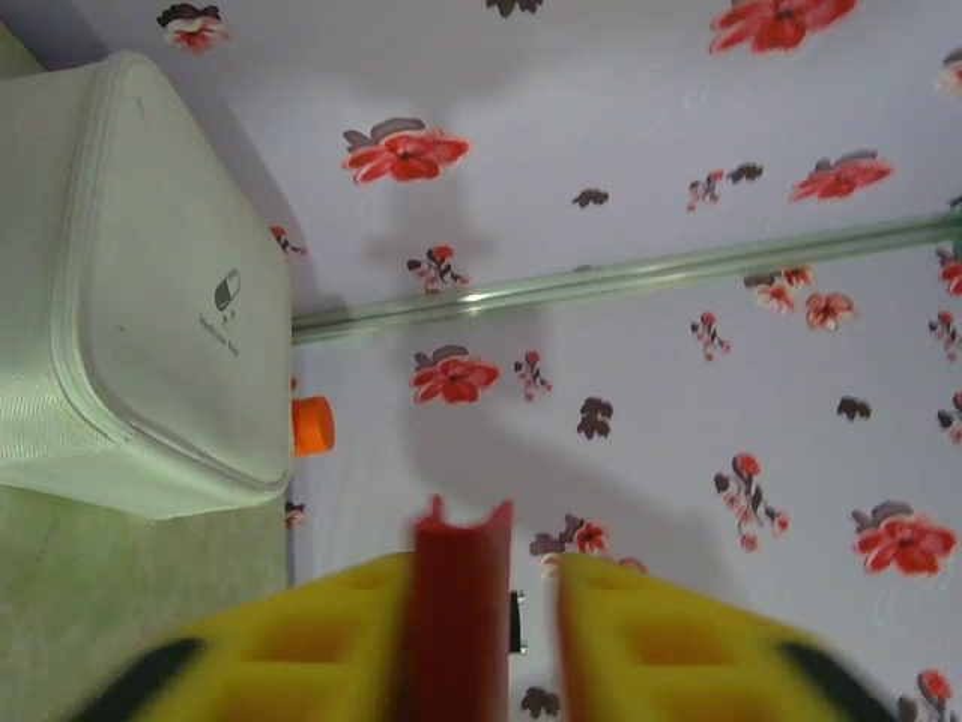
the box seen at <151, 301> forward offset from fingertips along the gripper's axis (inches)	8.3
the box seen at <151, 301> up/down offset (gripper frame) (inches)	down by 2.0
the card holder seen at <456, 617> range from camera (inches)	3.0
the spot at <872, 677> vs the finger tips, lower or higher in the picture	lower
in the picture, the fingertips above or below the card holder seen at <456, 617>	above
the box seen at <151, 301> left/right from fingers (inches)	left by 7.0
